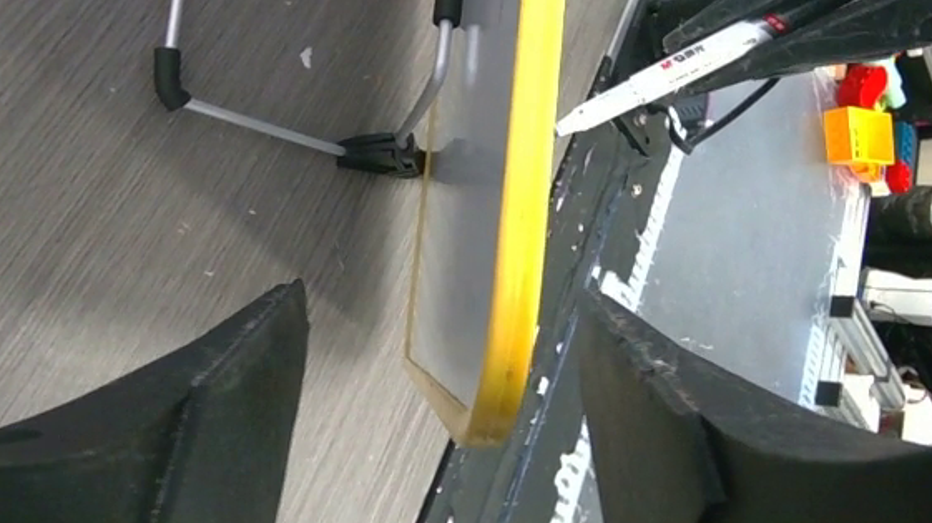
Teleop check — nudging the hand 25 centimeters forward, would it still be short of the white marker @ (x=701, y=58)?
No
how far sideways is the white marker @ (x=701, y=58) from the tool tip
Probably 83 millimeters right.
